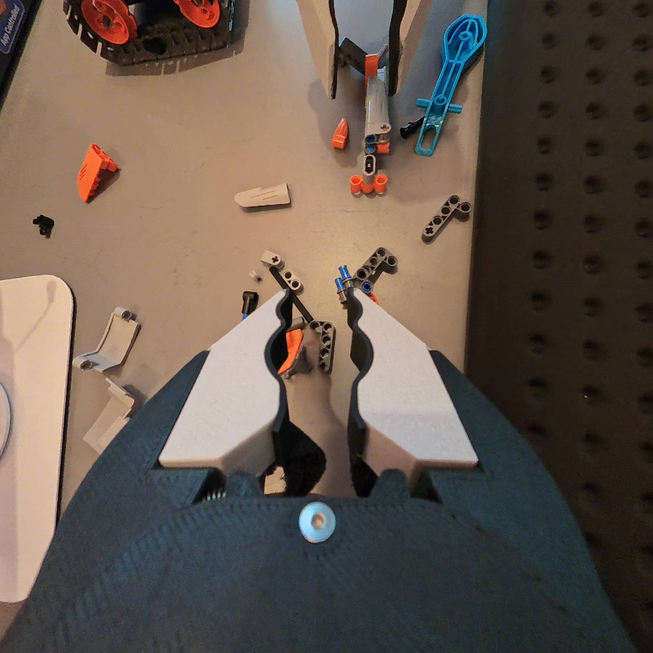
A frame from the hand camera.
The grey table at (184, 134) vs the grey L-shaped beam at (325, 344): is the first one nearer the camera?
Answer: no
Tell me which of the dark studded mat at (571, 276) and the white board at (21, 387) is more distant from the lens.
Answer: the white board
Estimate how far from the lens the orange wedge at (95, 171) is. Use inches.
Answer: 8.5 inches
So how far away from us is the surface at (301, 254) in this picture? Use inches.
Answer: 7.7 inches
